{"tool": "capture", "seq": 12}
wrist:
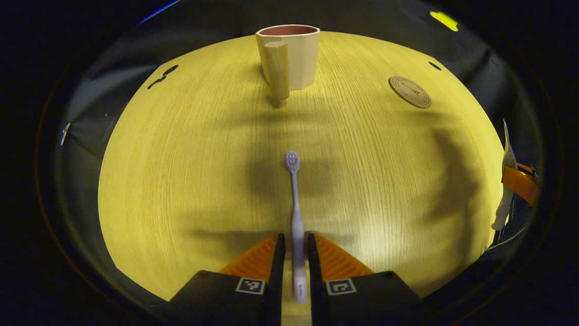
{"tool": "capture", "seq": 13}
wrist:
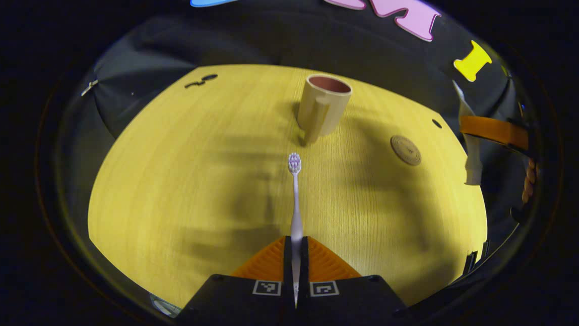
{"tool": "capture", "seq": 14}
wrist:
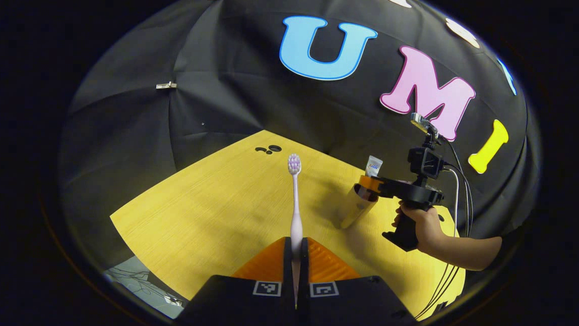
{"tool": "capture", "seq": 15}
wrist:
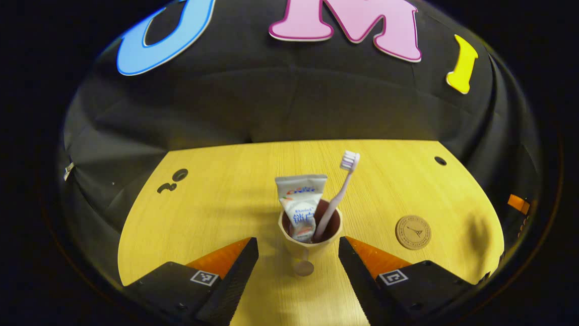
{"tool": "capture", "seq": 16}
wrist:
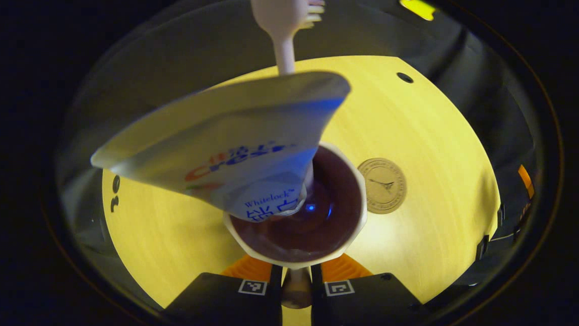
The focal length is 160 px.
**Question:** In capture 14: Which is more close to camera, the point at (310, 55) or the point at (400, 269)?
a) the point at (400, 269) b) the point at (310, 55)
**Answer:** a

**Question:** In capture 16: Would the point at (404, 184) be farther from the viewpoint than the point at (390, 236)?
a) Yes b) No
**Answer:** a

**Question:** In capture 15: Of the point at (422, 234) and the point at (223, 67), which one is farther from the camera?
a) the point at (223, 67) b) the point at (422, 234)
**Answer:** a

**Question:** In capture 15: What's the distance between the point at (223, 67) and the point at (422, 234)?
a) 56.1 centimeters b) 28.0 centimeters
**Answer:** a

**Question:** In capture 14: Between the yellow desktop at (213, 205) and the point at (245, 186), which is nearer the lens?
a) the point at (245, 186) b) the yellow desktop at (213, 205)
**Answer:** b

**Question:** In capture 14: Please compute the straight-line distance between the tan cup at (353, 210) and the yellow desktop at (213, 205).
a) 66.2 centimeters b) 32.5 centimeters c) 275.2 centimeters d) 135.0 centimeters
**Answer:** b

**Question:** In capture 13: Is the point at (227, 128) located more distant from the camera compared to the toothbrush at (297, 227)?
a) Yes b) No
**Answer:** a

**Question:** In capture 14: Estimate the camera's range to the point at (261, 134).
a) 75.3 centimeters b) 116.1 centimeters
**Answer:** a

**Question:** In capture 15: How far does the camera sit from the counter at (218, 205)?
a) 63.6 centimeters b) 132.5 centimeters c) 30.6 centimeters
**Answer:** c

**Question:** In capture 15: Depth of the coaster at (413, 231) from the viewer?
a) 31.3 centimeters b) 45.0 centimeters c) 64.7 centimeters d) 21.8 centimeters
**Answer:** d

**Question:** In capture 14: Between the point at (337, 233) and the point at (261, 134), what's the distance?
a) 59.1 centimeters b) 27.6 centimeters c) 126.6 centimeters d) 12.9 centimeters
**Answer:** a

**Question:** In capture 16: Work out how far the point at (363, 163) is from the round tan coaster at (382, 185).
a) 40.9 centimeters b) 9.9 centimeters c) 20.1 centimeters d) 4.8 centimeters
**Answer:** d

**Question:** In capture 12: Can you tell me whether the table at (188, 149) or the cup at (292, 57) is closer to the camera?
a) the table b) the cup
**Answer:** b

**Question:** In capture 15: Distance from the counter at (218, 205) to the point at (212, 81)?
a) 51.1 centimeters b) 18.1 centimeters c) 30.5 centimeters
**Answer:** c

